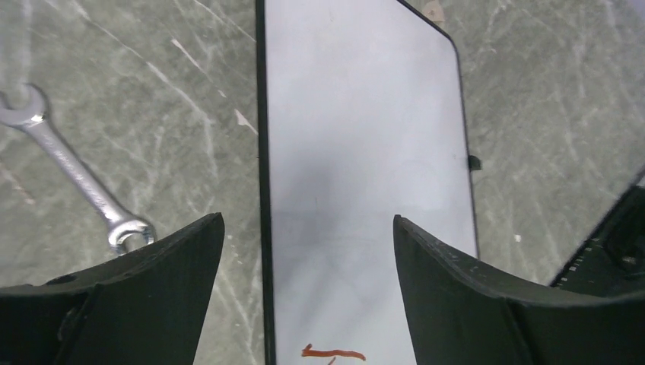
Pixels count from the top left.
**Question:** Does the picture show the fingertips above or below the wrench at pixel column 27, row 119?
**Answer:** below

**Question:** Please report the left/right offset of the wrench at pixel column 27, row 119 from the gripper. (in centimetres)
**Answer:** left 30.7

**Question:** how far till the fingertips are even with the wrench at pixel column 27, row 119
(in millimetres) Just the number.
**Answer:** 187

